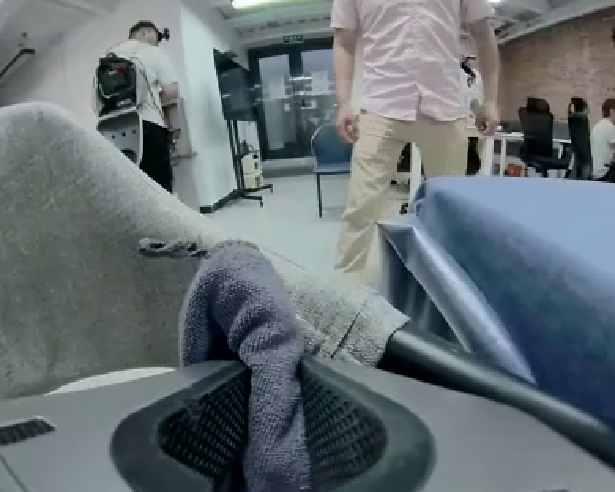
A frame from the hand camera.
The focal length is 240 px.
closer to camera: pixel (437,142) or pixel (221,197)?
pixel (437,142)

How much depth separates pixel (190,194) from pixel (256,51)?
1.5m

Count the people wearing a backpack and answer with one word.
One

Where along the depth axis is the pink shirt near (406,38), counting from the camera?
0.6m

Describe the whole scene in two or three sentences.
A gripper in the foreground holds a piece of dark grey knitted fabric, with a large light grey surface behind it and a smooth blue surface to the right. Beyond them, a person in a pale pink shirt and beige trousers stands in an office-like room, and another person with a black backpack is at the left. Chairs, a screen on a stand, dark-framed doors and a brick wall are visible in the background.

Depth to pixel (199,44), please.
2.2m

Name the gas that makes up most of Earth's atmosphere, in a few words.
Nitrogen gas

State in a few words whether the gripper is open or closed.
Closed on grey fabric

